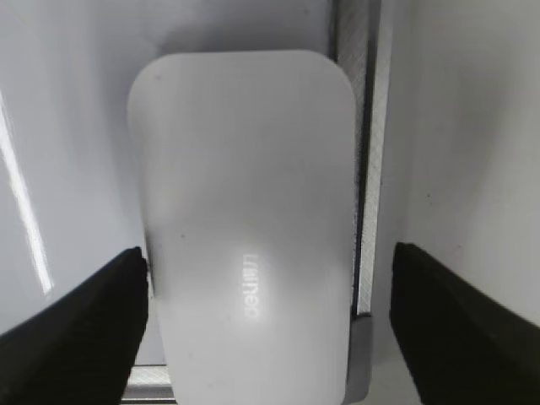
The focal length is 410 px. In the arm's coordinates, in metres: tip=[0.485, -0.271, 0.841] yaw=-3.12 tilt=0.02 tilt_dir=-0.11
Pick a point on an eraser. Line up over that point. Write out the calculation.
Eraser: pixel (268, 254)
Where the gripper would land: (267, 268)
Offset right in the picture ≈ 0.000 m
Offset up in the picture ≈ 0.005 m
Picture right, in the arm's axes = (cos(yaw), sin(yaw)) = (cos(-3.12), sin(-3.12)) = (-1.000, -0.022)
Picture up, in the arm's axes = (-sin(yaw), cos(yaw)) = (0.022, -1.000)
Move = offset right × picture right + offset up × picture up = 0.000 × (-1.000, -0.022) + 0.005 × (0.022, -1.000) = (0.000, -0.005) m
Goal = tip + move = (0.485, -0.271) + (0.000, -0.005) = (0.485, -0.276) m
Distance to move = √(0.000² + (-0.005)²) = 0.005 m
Lined up already (within 0.02 m)? 0.005 < 0.02, so yes
